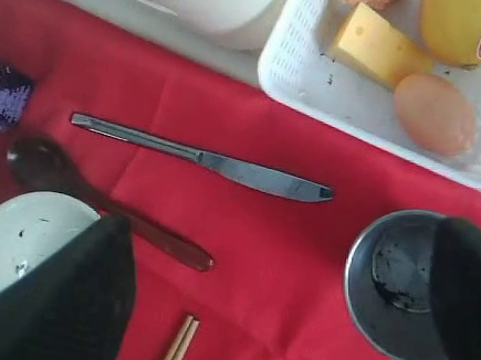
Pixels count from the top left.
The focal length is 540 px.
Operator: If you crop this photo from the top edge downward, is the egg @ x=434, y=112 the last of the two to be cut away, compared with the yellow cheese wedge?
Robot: yes
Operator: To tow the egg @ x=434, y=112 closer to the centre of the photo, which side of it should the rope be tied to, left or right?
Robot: left
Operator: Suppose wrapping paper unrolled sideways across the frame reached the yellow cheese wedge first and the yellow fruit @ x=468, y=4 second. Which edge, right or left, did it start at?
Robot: left
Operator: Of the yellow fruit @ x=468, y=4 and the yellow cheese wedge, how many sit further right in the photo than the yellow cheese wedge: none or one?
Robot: one
